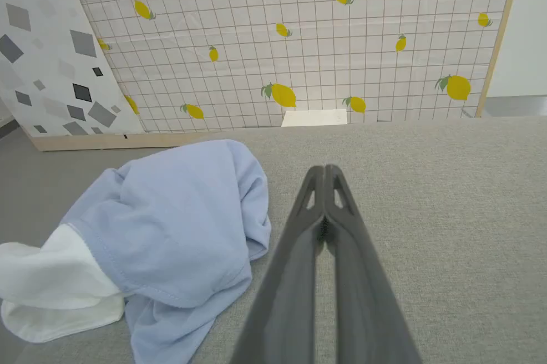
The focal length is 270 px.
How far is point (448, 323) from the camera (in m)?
0.195
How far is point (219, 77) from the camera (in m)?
0.922
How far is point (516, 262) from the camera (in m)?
0.224
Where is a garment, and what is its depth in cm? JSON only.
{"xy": [176, 225], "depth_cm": 19.9}
